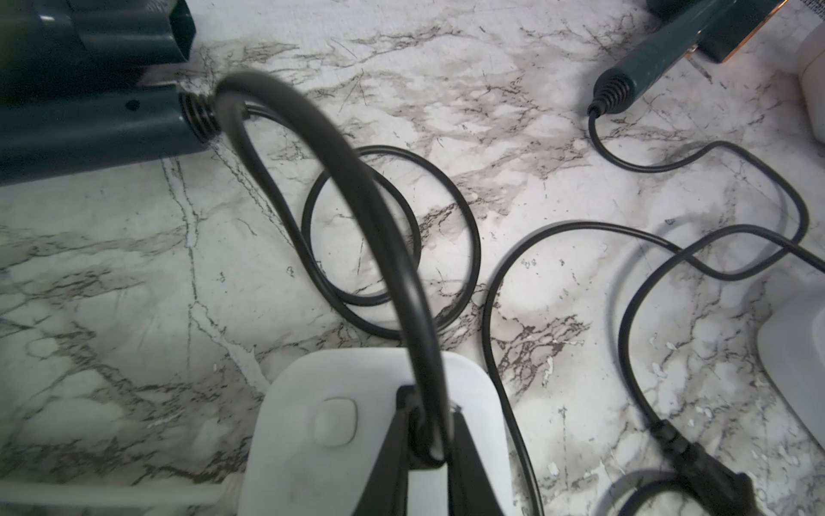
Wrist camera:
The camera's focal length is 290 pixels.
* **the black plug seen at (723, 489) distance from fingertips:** 14.8 cm
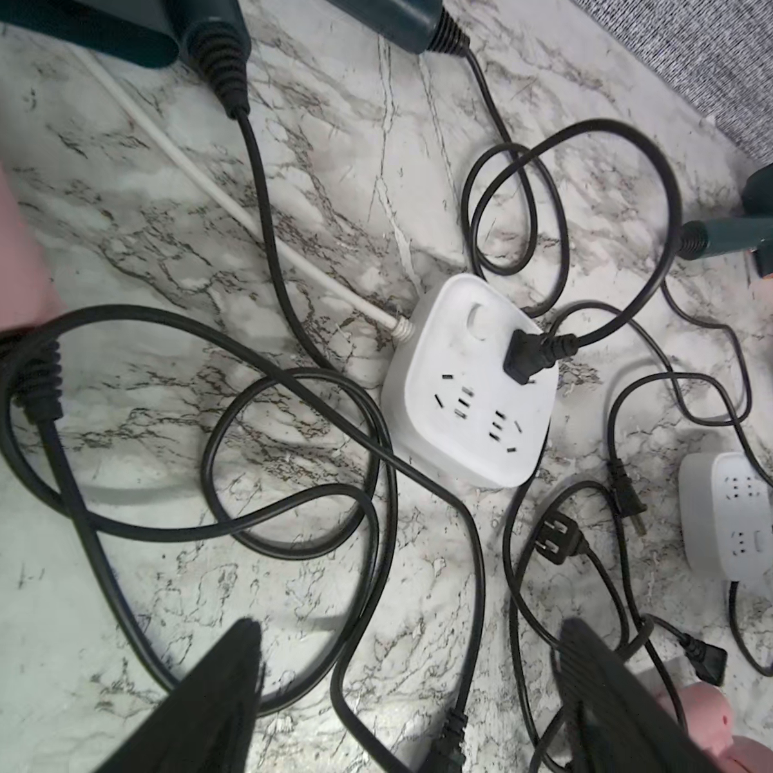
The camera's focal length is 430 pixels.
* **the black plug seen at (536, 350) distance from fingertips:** 16.8 cm
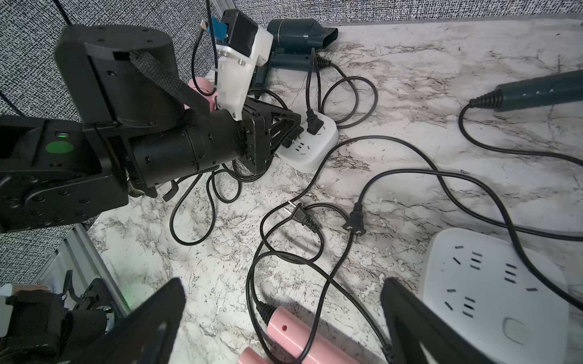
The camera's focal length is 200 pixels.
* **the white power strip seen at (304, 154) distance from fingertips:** 26.2 cm
